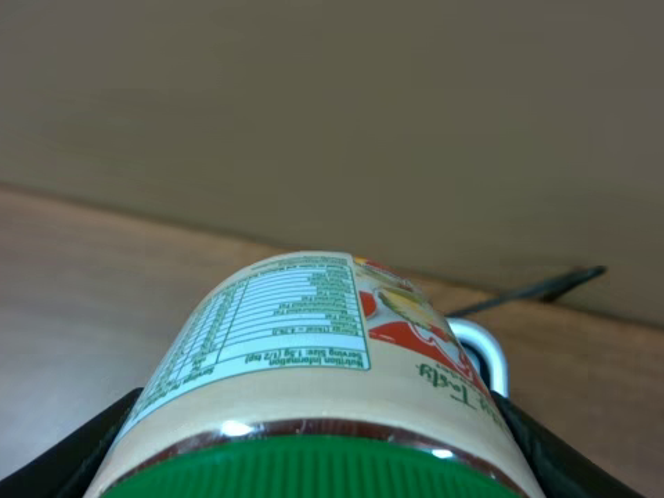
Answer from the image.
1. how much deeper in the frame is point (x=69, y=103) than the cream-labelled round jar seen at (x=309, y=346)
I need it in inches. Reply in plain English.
That's about 8.7 inches.
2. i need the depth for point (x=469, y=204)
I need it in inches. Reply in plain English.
Around 11.0 inches.
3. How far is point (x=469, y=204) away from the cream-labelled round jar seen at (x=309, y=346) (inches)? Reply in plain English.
Just about 9.2 inches.
